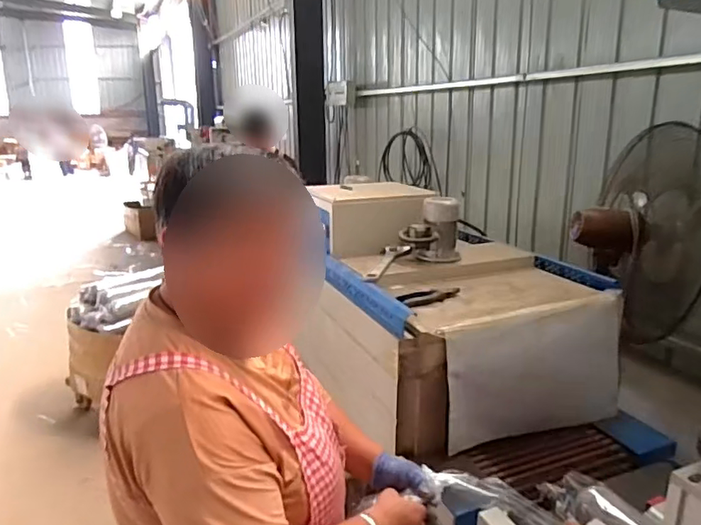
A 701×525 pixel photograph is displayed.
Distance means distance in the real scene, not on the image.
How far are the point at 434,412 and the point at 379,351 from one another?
19.9 cm

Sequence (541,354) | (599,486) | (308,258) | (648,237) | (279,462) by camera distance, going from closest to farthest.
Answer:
(279,462) < (308,258) < (599,486) < (541,354) < (648,237)

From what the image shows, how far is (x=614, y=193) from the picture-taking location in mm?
2485

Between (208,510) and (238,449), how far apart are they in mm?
76

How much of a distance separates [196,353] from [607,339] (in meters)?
1.221

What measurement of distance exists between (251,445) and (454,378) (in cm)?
70.1

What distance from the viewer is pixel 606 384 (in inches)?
59.64

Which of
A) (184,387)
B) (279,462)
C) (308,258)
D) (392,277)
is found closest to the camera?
(184,387)

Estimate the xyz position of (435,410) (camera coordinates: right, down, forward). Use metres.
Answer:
(0.208, 0.360, 1.289)

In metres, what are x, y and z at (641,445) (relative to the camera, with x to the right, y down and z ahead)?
(0.749, 0.473, 1.368)

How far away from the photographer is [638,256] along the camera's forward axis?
83.47 inches

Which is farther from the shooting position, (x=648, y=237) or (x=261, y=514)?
(x=648, y=237)

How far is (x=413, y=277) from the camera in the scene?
168.1cm

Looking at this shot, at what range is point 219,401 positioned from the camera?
0.645m

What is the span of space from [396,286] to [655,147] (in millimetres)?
1689

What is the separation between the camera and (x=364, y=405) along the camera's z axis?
4.614ft

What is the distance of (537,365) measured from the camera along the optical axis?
1380 mm

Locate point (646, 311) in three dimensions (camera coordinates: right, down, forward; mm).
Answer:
(1284, 211, 2299)

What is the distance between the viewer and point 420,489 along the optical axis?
948 millimetres

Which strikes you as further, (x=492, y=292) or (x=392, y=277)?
(x=392, y=277)

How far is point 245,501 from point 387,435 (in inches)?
28.37

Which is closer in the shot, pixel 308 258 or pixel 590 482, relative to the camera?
pixel 308 258

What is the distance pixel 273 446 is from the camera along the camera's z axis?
0.698 metres
